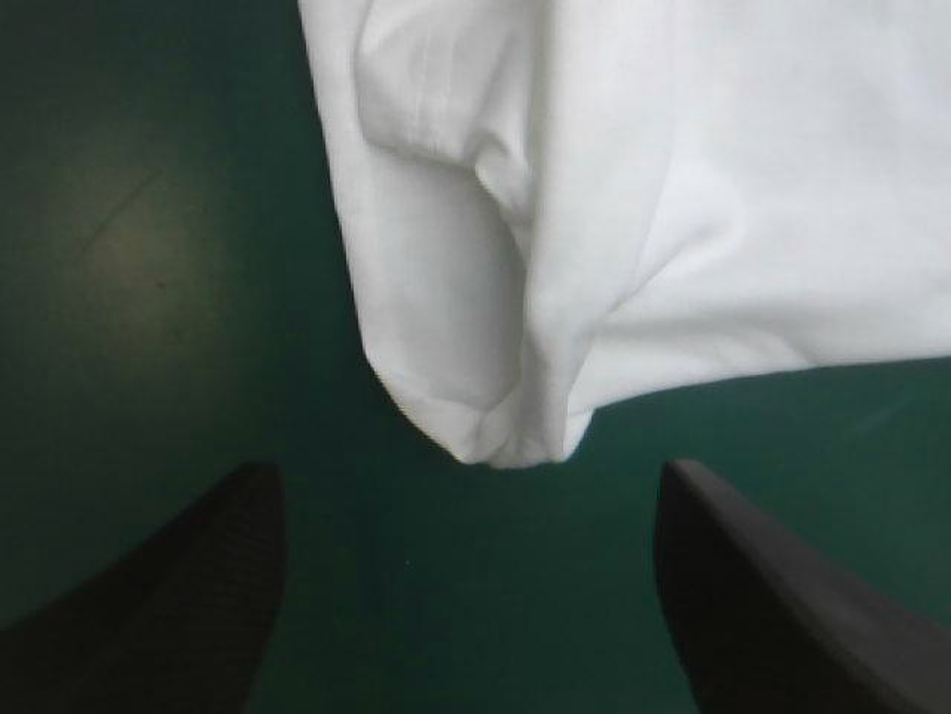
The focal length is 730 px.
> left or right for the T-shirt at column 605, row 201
Hmm, right.
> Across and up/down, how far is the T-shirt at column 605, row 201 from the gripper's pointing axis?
Shift 0.029 meters to the right and 0.040 meters up.
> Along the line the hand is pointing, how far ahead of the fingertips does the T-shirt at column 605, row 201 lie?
It's 0.057 meters.
